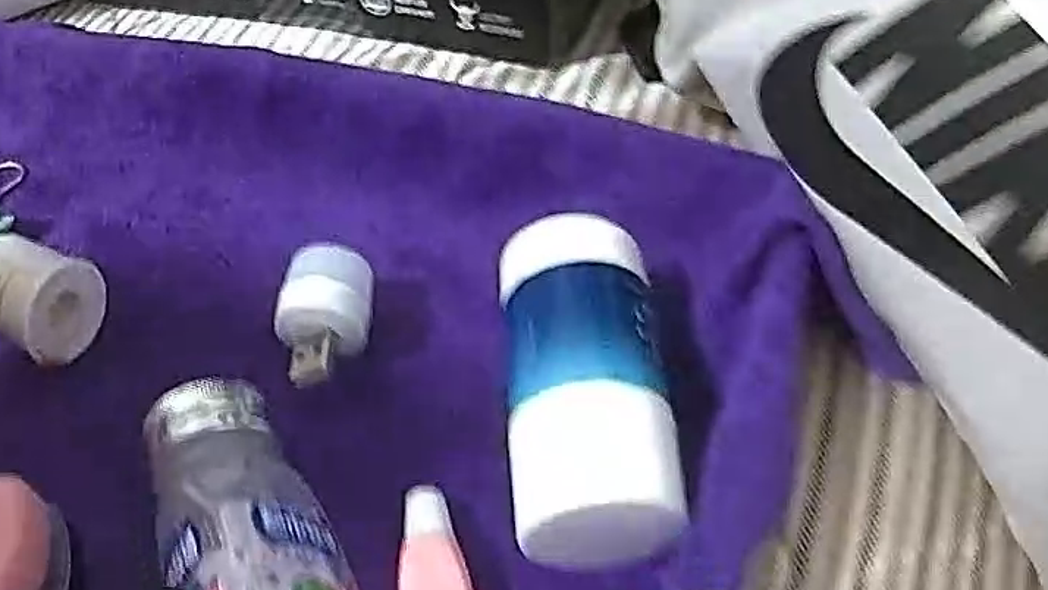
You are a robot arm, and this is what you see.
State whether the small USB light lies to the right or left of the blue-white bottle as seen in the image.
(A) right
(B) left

B

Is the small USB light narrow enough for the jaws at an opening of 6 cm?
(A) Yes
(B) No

A

